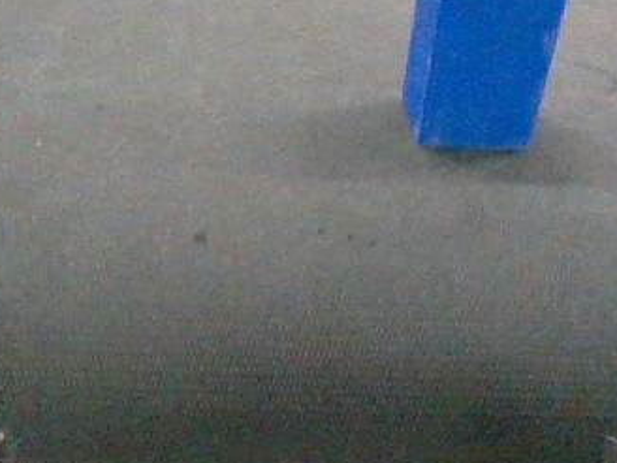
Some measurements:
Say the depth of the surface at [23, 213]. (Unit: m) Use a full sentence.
From the viewpoint of this photo, the surface at [23, 213] is 0.250 m away.

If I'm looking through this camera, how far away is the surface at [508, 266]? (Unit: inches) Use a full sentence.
From where the picture was taken, the surface at [508, 266] is about 9.6 in away.

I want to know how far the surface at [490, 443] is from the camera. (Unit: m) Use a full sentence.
The surface at [490, 443] sits 0.217 m from the camera.

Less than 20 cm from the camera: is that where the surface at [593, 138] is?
no

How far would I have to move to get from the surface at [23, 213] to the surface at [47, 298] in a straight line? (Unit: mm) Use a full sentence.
The straight-line distance between the surface at [23, 213] and the surface at [47, 298] is 44 mm.

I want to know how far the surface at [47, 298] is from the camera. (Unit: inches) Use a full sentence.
The estimated depth of the surface at [47, 298] from the camera is 8.7 in.

